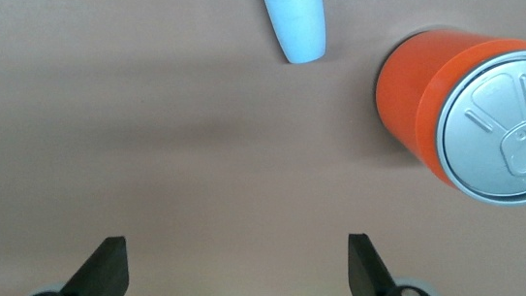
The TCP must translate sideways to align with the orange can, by 22.6cm right.
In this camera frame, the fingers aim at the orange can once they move up.
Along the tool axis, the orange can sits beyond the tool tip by 21.0cm.
